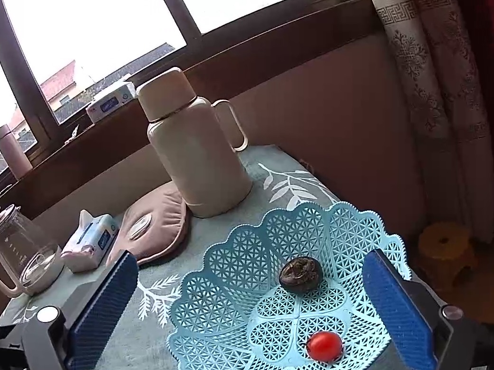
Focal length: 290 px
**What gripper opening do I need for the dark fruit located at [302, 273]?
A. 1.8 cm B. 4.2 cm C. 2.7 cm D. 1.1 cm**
B

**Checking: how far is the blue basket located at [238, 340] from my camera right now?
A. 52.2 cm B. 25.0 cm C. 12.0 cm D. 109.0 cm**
B

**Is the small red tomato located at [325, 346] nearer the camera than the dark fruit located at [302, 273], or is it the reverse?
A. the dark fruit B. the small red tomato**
B

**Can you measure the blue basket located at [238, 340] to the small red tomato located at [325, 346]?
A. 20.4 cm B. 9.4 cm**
B

